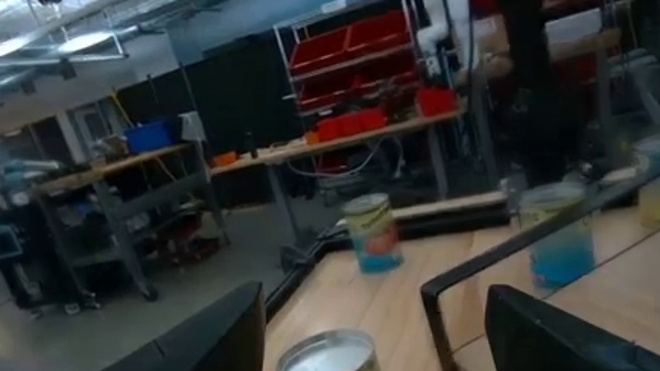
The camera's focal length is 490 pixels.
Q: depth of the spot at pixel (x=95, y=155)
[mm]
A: ~3693 mm
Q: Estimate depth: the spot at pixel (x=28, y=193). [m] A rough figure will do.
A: ~3.49 m
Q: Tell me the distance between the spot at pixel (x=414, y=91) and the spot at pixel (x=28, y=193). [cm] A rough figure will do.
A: ~276 cm
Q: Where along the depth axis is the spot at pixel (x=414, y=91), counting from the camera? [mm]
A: ~3264 mm
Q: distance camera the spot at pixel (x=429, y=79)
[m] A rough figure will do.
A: ~2.87 m
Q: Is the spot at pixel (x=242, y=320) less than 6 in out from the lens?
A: yes
